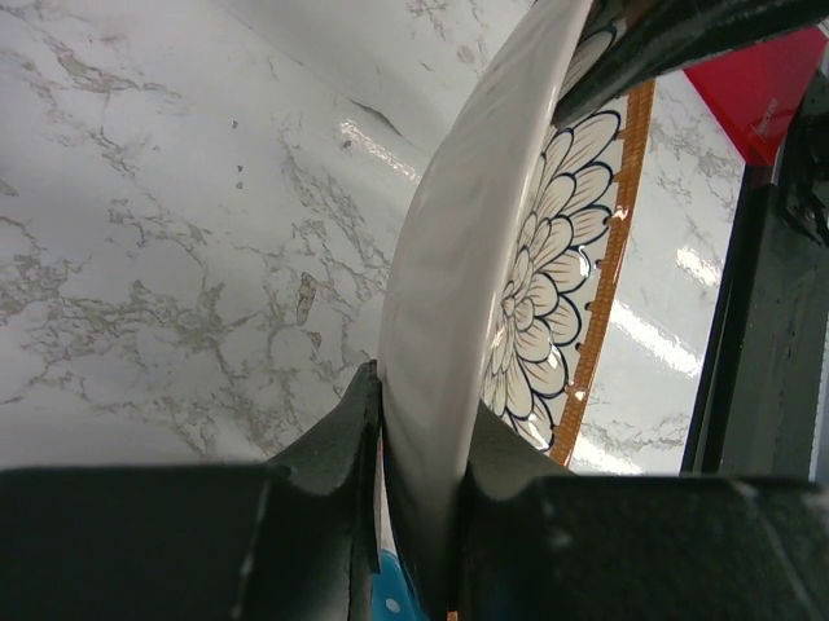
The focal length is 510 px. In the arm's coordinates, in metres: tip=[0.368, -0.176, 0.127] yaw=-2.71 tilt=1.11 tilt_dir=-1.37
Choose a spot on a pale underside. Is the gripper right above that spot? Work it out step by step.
Pale underside: at (454, 298)
Where the gripper would land: (319, 388)
Offset right in the image ~ -0.024 m (measured in the arm's xy plane; from this camera angle, the point appears right of the landing spot)
Offset up in the image ~ 0.008 m
Image right, in the arm's axes = (cos(yaw), sin(yaw)) = (cos(-2.71), sin(-2.71)) = (-0.908, -0.418)
Image up, in the arm's axes = (-sin(yaw), cos(yaw)) = (0.418, -0.908)
Move = offset right * image right + offset up * image up = -0.024 * (-0.908, -0.418) + 0.008 * (0.418, -0.908) = (0.025, 0.003) m
Goal = tip + move = (0.368, -0.176) + (0.025, 0.003) = (0.393, -0.173) m
Length of the move = sqrt(0.025**2 + 0.003**2) = 0.025 m
Lined up (within 0.02 m)? 0.025 >= 0.02, so no
